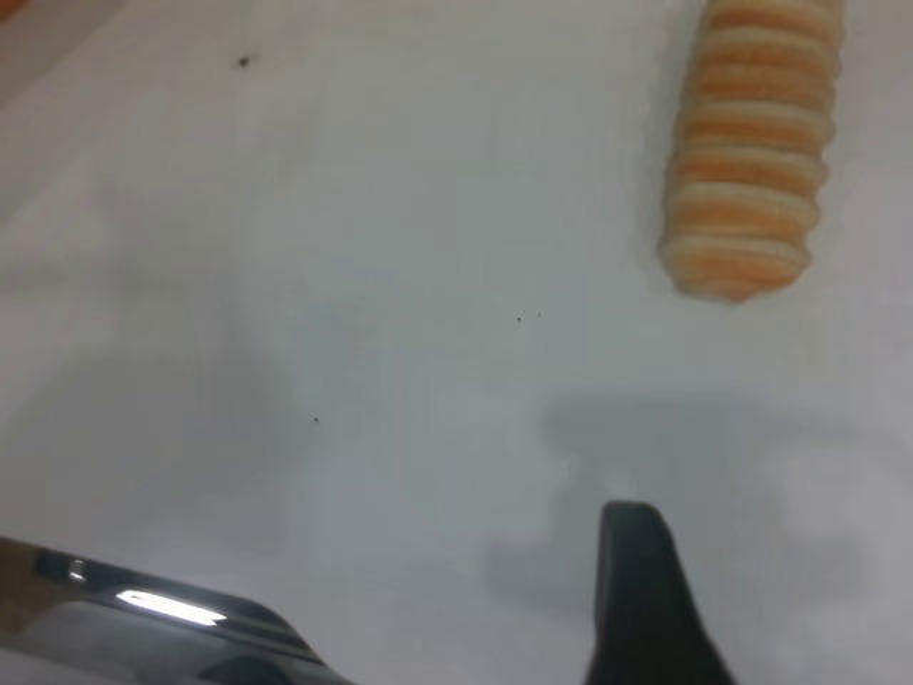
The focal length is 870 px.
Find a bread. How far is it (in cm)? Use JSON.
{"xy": [746, 170], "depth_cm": 35.0}
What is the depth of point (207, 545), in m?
0.394
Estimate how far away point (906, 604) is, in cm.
37.1
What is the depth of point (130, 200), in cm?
41.0
